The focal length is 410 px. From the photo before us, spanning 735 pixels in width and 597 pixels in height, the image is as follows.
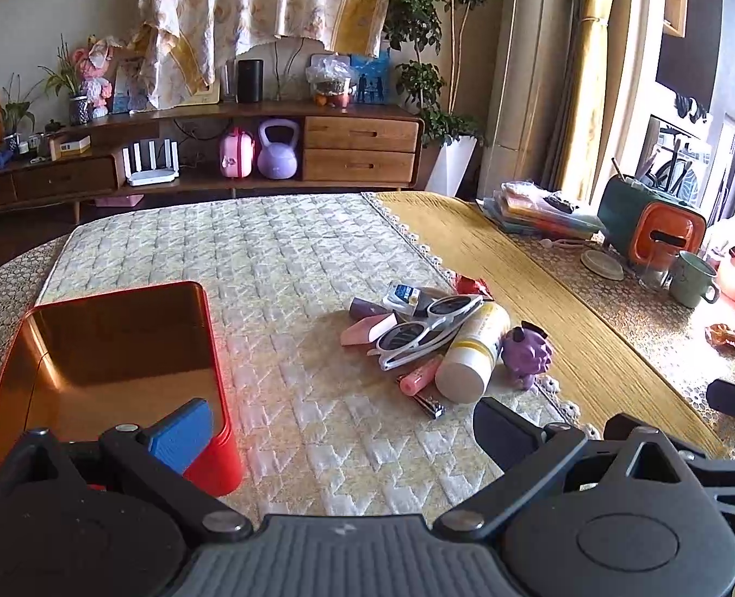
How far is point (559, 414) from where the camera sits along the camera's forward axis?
0.339m

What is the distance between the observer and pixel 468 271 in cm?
54.6

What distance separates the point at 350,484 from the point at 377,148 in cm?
163.9

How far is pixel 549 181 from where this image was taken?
1.721 meters

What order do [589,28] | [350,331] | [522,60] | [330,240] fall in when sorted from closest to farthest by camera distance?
[350,331] < [330,240] < [589,28] < [522,60]

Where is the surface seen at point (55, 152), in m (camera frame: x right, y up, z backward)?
(-1.369, 0.661, -1.329)

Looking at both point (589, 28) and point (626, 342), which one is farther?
point (589, 28)

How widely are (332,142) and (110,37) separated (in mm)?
1214

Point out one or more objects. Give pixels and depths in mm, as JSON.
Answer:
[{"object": "pink tube", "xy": [419, 377], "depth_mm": 335}, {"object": "quilted mat", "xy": [261, 268], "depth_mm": 491}, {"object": "pink eraser", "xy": [367, 331], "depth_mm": 393}, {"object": "white-and-yellow bottle", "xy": [473, 355], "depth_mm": 330}, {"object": "red tin", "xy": [104, 355], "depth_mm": 327}, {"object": "purple toy", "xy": [528, 355], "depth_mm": 347}]

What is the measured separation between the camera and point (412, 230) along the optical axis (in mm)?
630

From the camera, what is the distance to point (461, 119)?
1.764 metres

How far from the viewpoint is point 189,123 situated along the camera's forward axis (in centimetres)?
174.0

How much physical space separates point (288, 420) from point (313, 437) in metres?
0.027

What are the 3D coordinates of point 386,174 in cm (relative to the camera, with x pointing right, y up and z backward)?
(9.0, 55.6, -178.0)

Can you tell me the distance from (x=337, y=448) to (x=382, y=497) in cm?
5.2

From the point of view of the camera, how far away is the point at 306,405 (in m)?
0.324

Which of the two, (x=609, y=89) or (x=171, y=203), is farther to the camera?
(x=171, y=203)

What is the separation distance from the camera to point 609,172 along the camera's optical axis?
5.325 ft
